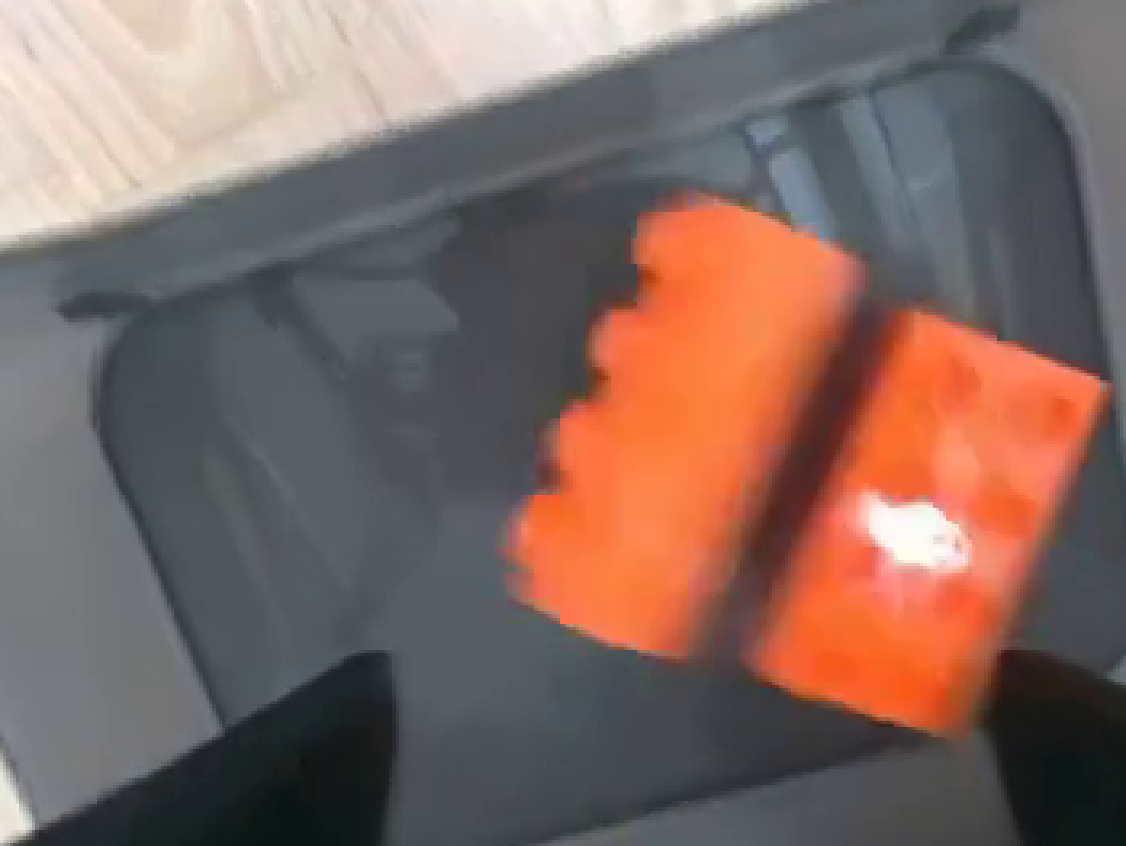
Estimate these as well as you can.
Operator: narrower than 2.6 in, the orange block at (x=912, y=561)? True or false?
Robot: True
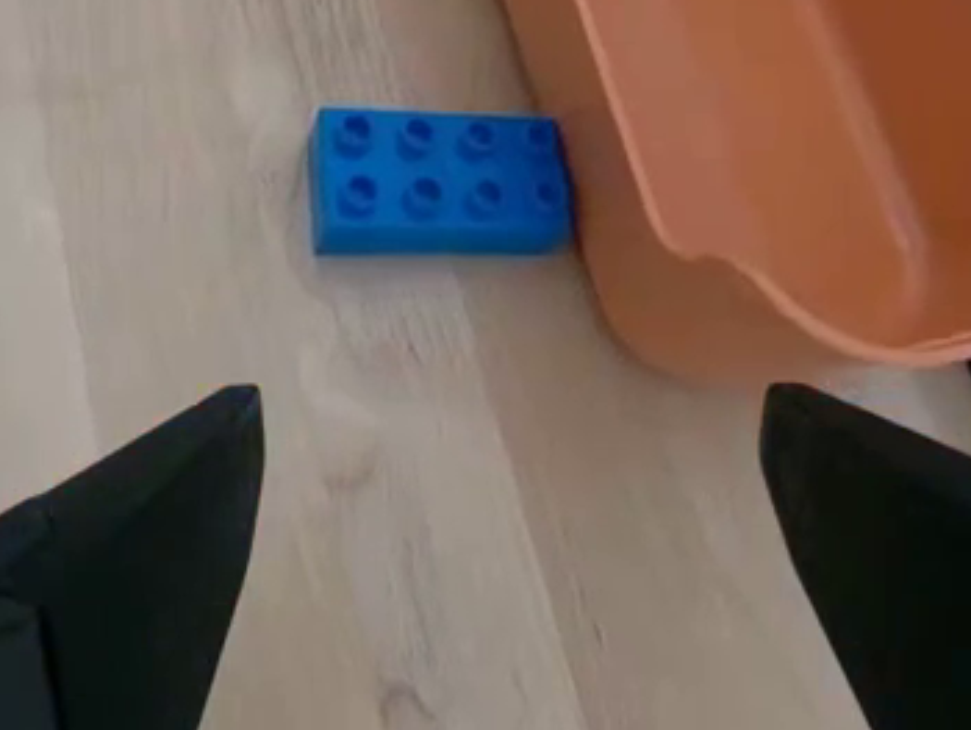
Operator: narrower than 2 in, the blue block? True or false?
Robot: True
